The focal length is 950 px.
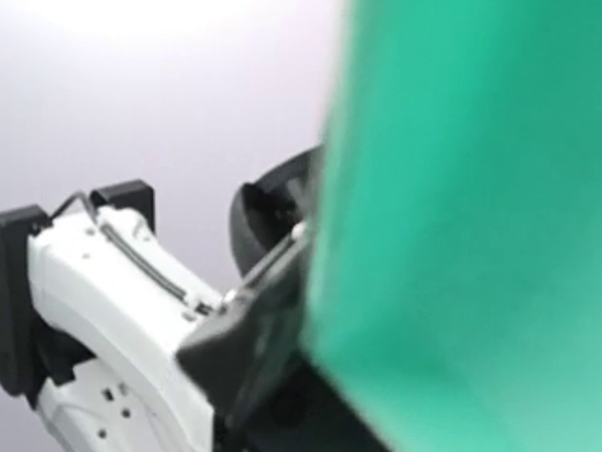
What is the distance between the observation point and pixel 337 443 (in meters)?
0.21

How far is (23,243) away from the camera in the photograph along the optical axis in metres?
0.49

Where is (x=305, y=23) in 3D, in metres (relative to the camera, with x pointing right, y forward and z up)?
(0.003, 0.659, 0.141)

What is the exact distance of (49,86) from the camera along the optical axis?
2.297 feet

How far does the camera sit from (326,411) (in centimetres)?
21.7

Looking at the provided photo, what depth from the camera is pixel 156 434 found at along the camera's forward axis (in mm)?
520

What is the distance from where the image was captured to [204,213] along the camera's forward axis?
27.06 inches

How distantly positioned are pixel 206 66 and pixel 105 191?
0.600 ft

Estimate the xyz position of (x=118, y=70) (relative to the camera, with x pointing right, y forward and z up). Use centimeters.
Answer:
(-13.3, 68.9, 11.3)

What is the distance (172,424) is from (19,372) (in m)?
0.16

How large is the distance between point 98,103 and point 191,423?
363 millimetres

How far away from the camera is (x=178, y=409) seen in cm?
40.1

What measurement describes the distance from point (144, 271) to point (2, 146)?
1.013ft

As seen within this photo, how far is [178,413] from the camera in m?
0.40

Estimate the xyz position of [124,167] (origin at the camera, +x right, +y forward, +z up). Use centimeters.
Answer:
(-12.9, 69.6, 4.3)

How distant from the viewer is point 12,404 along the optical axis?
0.73m
